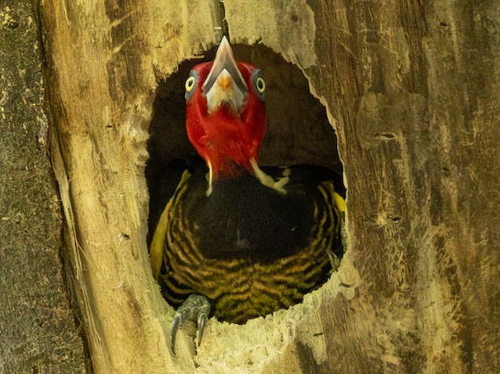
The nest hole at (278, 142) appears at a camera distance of 67.1 centimetres.
